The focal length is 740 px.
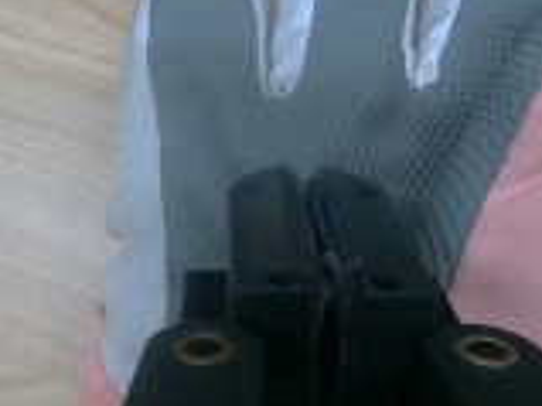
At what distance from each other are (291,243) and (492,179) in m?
0.058

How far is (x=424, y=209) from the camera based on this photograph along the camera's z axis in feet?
0.443

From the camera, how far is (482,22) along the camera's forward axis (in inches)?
5.99

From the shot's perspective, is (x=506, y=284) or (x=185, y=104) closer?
(x=506, y=284)

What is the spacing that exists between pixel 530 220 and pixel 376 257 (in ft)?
0.179

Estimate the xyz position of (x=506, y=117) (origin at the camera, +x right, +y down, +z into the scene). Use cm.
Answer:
(4.2, -1.5, 13.6)

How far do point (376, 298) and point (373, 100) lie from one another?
0.260 ft

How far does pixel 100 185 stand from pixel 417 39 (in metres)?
0.076

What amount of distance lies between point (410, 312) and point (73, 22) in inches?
5.36

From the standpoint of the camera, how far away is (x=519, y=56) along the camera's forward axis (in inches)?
5.55

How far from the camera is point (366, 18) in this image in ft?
0.516

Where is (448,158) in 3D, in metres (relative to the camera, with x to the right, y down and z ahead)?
(0.033, -0.008, 0.140)

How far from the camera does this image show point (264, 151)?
0.144 meters

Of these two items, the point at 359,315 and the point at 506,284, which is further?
the point at 506,284

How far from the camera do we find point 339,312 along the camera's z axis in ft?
0.268

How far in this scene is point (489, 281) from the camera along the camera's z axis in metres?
0.126

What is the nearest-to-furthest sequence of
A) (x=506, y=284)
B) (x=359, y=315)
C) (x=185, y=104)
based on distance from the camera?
(x=359, y=315)
(x=506, y=284)
(x=185, y=104)

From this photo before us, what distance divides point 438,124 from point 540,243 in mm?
33

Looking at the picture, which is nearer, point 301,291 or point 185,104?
point 301,291

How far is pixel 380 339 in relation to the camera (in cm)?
7.9

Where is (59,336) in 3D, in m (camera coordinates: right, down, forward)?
(-0.043, 0.027, 0.147)

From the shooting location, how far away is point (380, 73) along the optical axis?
153 mm

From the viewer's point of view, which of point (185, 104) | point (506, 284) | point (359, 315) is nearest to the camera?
point (359, 315)
